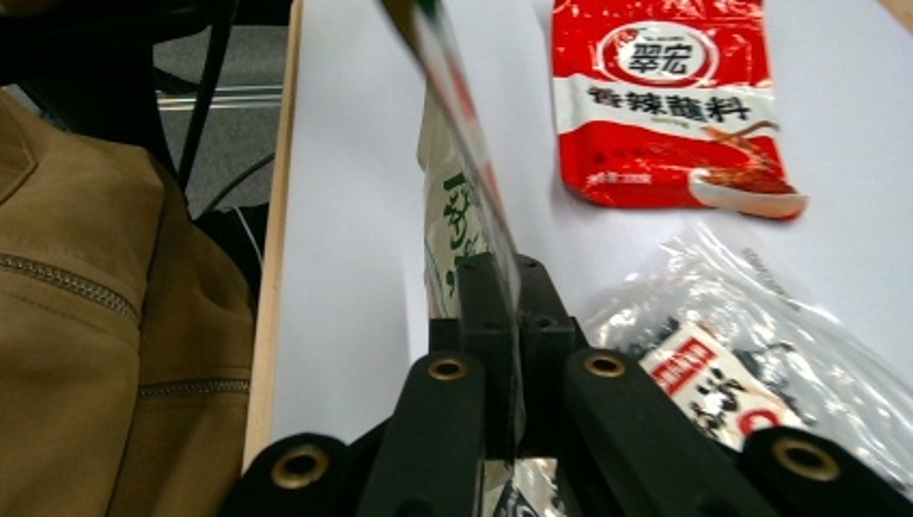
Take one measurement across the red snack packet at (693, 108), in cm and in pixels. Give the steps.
Real span ≈ 14.8 cm
Opposite edges: (556, 108), (771, 108)
Apparent span = 771 − 556 = 215 px
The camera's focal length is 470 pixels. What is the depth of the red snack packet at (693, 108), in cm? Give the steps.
Depth = focal length × real span / apparent span = 470 × 14.8 / 215 = 32.4 cm
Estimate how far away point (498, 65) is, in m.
0.352
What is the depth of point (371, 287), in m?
0.255
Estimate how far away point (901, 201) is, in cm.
29.9
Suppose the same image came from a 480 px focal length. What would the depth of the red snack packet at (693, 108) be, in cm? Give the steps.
Depth = focal length × real span / apparent span = 480 × 14.8 / 215 = 33.0 cm
